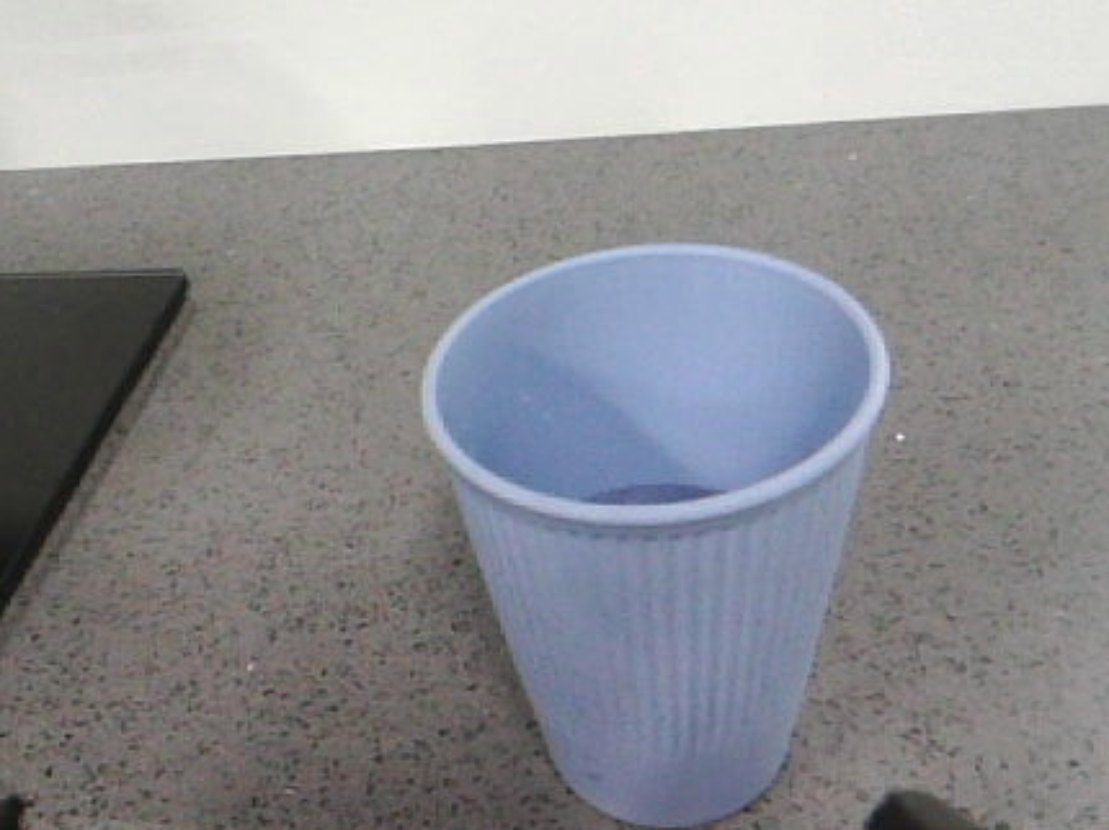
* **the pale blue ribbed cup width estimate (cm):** 7.3
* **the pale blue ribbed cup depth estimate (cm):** 26.6
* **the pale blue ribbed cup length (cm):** 11.3
